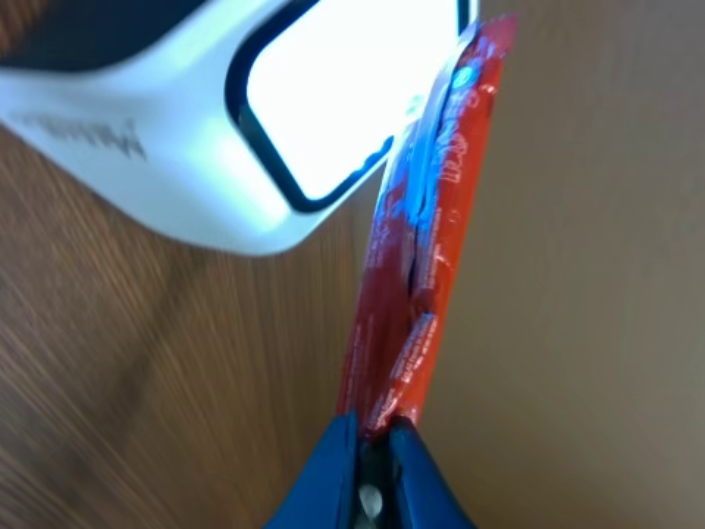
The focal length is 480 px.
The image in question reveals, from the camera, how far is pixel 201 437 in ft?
0.94

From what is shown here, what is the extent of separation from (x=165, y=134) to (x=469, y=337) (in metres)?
0.32

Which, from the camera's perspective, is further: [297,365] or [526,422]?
[526,422]

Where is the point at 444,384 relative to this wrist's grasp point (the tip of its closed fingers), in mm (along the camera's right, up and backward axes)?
(84, -80, -358)

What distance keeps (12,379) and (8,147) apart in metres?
0.08

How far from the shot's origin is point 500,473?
0.51 metres

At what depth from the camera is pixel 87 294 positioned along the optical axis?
176 millimetres

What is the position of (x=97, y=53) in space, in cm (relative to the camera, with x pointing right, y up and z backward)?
(-5.4, 4.5, -10.2)

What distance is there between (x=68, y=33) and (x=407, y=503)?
12.5 cm

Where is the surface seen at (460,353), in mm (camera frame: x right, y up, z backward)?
(93, -76, -407)

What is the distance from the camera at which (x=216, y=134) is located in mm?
114

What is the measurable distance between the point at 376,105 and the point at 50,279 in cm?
12.2

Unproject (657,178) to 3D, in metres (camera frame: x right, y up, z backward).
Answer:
(0.151, 0.042, -0.227)

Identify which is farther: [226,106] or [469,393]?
[469,393]

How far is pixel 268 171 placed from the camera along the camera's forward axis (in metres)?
0.14

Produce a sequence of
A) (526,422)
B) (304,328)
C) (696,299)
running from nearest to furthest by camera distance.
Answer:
(696,299) < (304,328) < (526,422)

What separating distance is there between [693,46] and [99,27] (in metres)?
0.21

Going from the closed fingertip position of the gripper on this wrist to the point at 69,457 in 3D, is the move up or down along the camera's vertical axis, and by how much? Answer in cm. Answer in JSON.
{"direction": "down", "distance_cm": 4.4}

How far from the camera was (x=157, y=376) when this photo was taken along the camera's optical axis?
229 millimetres

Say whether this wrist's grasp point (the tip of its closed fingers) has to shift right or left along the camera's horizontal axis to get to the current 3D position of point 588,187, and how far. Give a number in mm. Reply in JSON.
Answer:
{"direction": "right", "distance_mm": 123}

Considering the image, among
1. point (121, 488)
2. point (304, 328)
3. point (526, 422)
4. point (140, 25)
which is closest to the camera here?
point (140, 25)

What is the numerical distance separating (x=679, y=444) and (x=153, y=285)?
373mm

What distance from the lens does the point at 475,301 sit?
356mm

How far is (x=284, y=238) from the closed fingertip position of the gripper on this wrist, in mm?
86

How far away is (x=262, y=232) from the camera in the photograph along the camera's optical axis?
0.514ft

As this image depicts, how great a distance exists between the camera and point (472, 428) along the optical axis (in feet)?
1.58

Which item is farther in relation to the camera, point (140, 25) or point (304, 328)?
point (304, 328)
